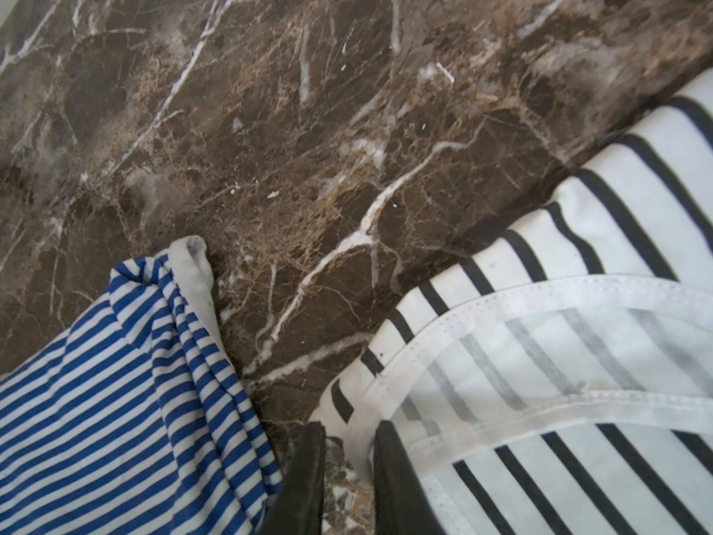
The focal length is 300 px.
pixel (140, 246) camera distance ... 19.4 cm
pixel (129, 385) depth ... 16.9 cm
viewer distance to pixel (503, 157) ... 13.2 cm
